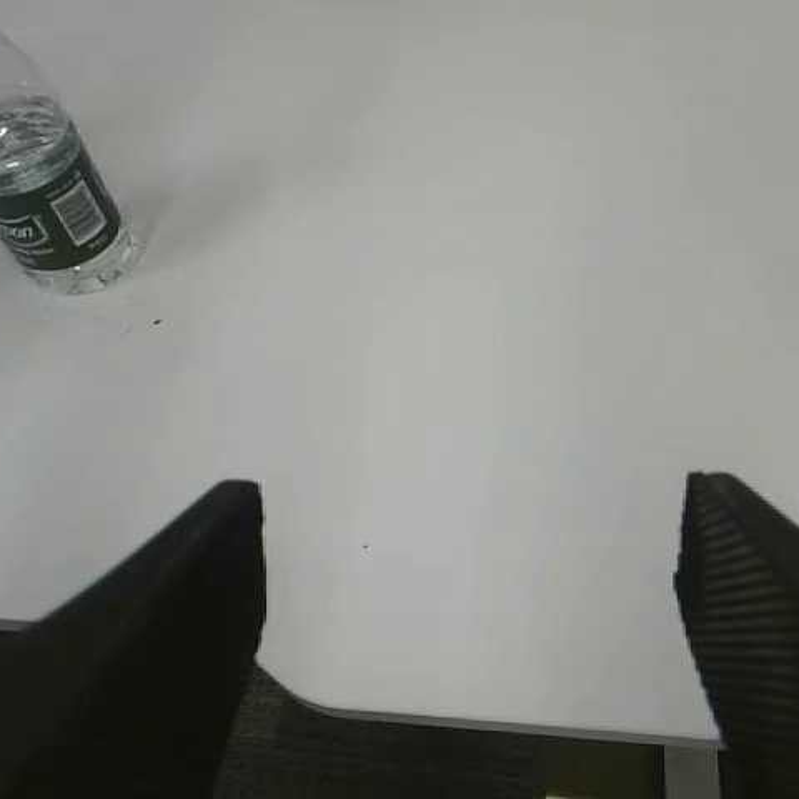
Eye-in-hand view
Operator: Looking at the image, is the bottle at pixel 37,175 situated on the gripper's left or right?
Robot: Left
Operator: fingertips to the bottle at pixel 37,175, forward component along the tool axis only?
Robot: About 30.4cm
